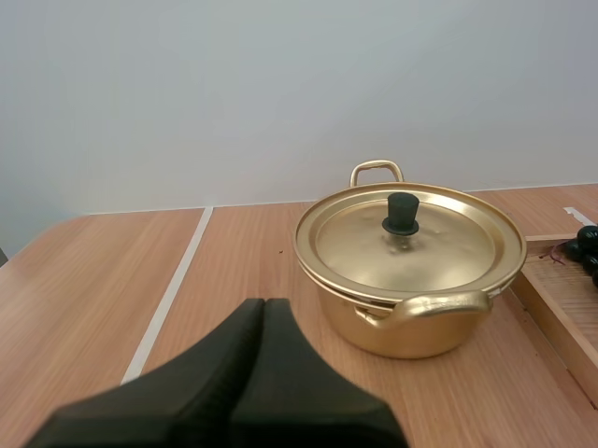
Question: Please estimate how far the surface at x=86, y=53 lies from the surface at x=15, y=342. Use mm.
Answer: 308 mm

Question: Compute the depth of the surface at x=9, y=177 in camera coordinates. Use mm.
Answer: 486 mm

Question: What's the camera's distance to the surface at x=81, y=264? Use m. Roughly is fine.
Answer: 0.40 m

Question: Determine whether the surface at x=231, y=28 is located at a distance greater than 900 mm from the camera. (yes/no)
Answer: No

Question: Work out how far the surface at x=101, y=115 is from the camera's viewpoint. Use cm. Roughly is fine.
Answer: 44 cm

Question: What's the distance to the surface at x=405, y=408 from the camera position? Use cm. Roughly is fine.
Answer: 23 cm

